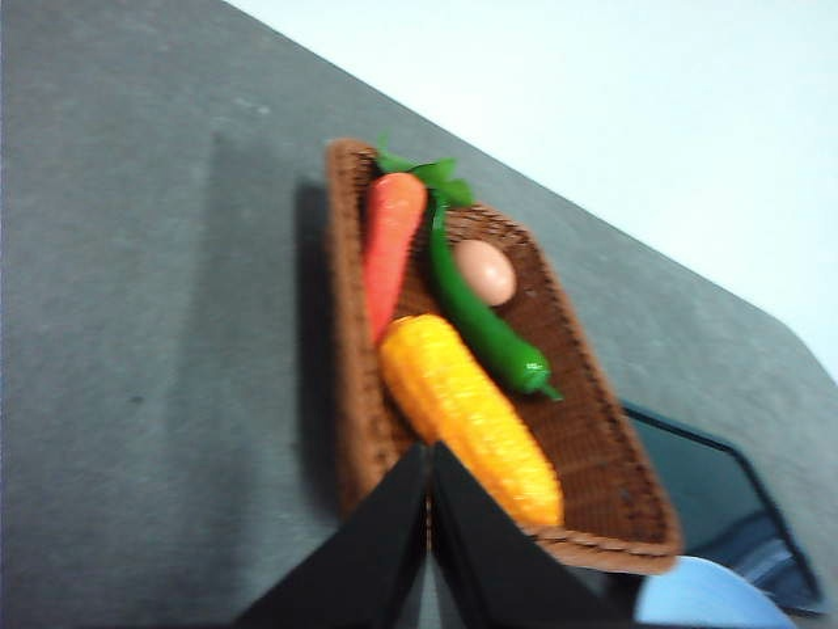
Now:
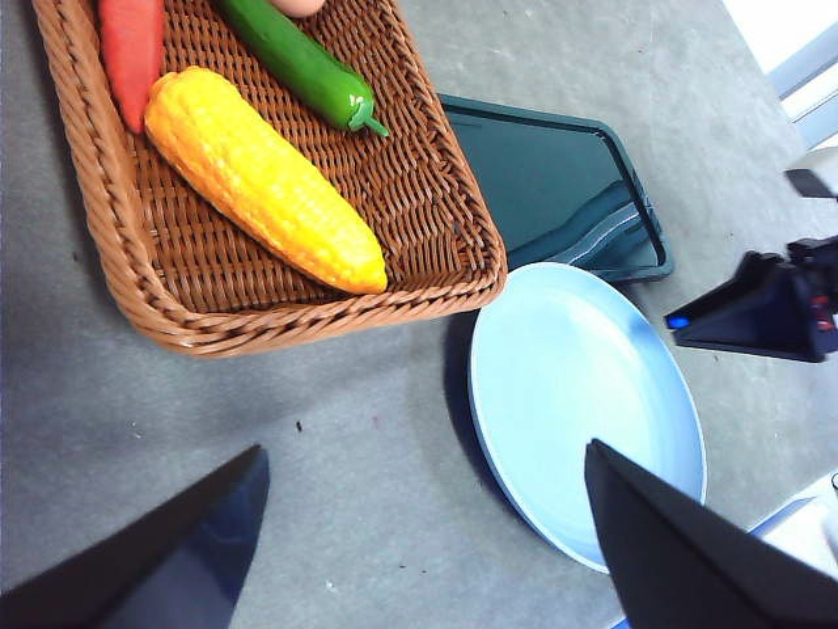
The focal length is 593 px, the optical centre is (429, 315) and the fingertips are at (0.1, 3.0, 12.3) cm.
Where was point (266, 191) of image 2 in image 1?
[470, 415]
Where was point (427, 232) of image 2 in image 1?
[595, 492]
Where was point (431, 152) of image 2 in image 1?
[600, 421]
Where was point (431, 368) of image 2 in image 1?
out of view
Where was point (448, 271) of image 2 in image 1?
[619, 533]
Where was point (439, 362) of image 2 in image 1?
out of view
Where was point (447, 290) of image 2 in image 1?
[628, 545]
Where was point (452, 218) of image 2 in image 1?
[621, 483]
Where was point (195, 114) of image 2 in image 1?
[426, 346]
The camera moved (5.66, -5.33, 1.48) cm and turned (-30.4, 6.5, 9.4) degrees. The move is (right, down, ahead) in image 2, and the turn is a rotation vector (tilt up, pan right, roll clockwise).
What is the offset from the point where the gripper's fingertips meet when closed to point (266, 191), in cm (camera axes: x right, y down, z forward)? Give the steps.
Same point in image 1: (470, 415)
Lens distortion: small
With the camera's turn undone = (470, 415) rotated by (30.4, -6.5, -9.4) degrees = (391, 88)
Parallax in x = 391 - 266 = 125 px
Pixels from centre = 391 - 429 = -38 px
Depth = (focal length * move right - pixels from centre * move ahead) / parallax = (593 * 5.66 - (-38) * 1.48) / 125 = (3356.38 - (-56.24)) / 125 = 3412.62 / 125 = 27.3 cm
Right of the camera = (x - centre x) * depth / focal length = (266 - 429) * 27.3 / 593 = -7.5 cm
Down from the camera = (y - centre y) * depth / focal length = (191 - 315) * 27.3 / 593 = -5.7 cm
Offset = (right, down, depth) - fingertips = (-7.5, -5.7, 27.3) - (0.1, 3.0, 12.3) = (-7.6, -8.7, 15.0) cm
Would closing now pinch that exact spot? no
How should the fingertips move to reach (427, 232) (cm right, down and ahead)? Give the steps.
Same point in image 1: (595, 492)
Lens distortion: small
With the camera's turn undone = (595, 492) rotated by (30.4, -6.5, -9.4) degrees = (523, 147)
Parallax in x = 523 - 427 = 96 px
Pixels from centre = 523 - 429 = 94 px
Depth = (focal length * move right - pixels from centre * move ahead) / parallax = (593 * 5.66 - 94 * 1.48) / 96 = (3356.38 - 139.12) / 96 = 3217.26 / 96 = 33.5 cm
Right of the camera = (x - centre x) * depth / focal length = (427 - 429) * 33.5 / 593 = -0.1 cm
Down from the camera = (y - centre y) * depth / focal length = (232 - 315) * 33.5 / 593 = -4.7 cm
Offset = (right, down, depth) - fingertips = (-0.1, -4.7, 33.5) - (0.1, 3.0, 12.3) = (-0.2, -7.7, 21.2) cm
Would closing now pinch that exact spot? no
